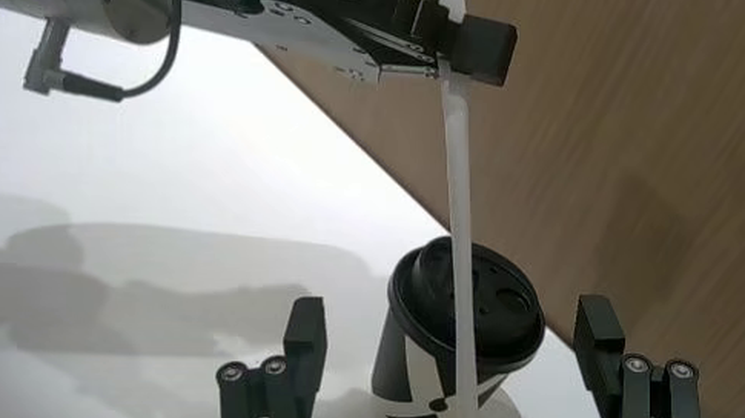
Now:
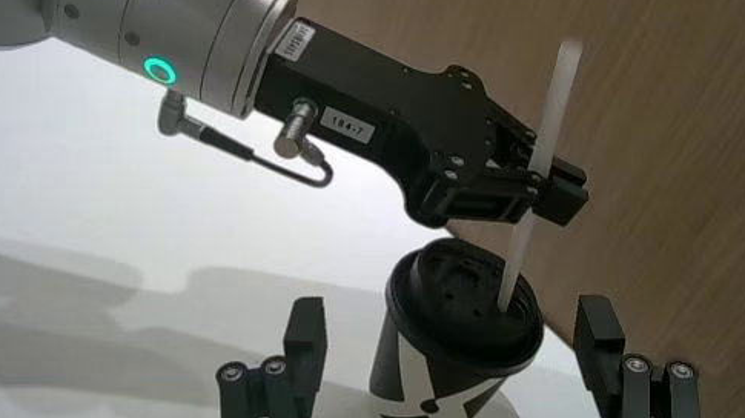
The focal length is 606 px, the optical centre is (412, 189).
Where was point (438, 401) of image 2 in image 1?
[447, 400]
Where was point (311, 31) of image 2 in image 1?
moved
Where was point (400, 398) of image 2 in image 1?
[407, 399]
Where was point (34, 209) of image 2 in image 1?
[34, 207]
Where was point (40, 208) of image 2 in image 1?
[40, 205]
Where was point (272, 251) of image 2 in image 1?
[273, 249]
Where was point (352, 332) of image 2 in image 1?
[353, 331]
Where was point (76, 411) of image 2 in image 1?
[76, 409]
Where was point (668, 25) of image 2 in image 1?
[671, 25]
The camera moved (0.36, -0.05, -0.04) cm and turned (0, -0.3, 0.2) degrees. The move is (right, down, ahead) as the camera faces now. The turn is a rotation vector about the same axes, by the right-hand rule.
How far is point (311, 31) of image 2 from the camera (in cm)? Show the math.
In image 1: it moved, so can't triangulate
Depth ≈ 24.9 cm
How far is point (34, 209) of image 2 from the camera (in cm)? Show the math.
In image 1: (34, 207)
Lens distortion: small
Without the rotation = (34, 207) rotated by (0, 0.3, -0.2) degrees = (38, 208)
Disparity in x = 38 − 34 = 4 px, too small to triangulate
Depth ≈ 41.8 cm
